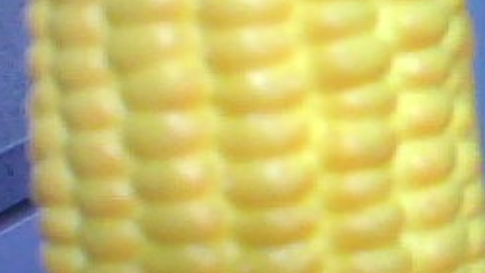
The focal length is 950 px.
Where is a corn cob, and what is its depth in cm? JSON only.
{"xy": [256, 182], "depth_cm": 8.8}
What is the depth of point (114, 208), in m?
0.09
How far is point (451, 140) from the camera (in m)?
0.10
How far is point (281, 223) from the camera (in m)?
0.09
